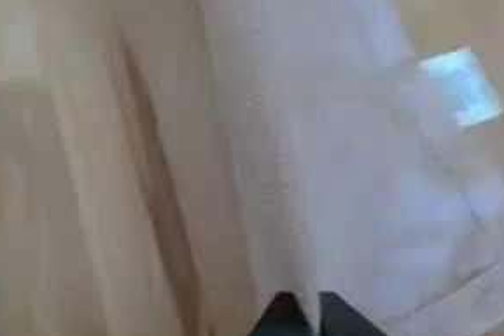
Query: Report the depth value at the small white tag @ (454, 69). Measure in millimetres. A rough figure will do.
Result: The small white tag @ (454, 69) sits about 199 millimetres away.
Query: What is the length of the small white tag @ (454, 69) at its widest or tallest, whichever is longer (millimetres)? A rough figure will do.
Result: 27 millimetres.
